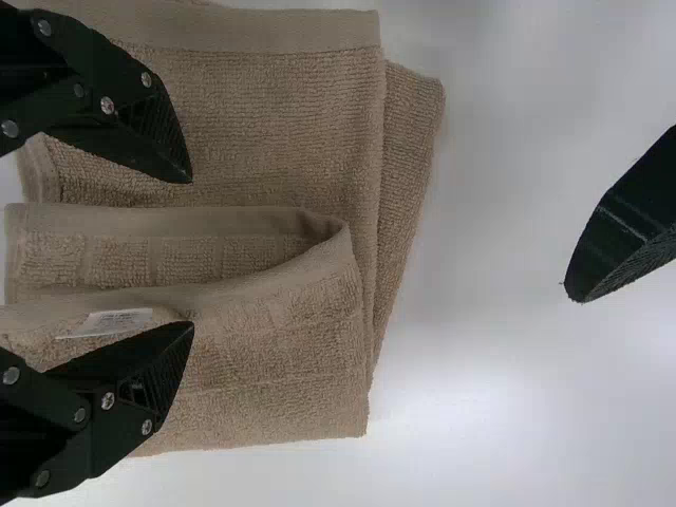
1. If you measured from the camera, would the surface at (118, 390) or the surface at (541, 304) be closer?
The surface at (118, 390)
2. If you measured from the camera, would the surface at (241, 246) or the surface at (249, 470) be closer?
The surface at (241, 246)
3. Say the depth of the surface at (244, 48).
211 mm
4. Tell me the distance between the surface at (362, 62) and the surface at (118, 390).
189 mm
5. So how far away from us is the surface at (268, 300) in this picture?
209 mm
6. How far is the surface at (362, 62) from me, looking through this camera?
220 mm
7. Could you tell me how far apart the surface at (244, 48) and the surface at (541, 304) really are?
259 mm
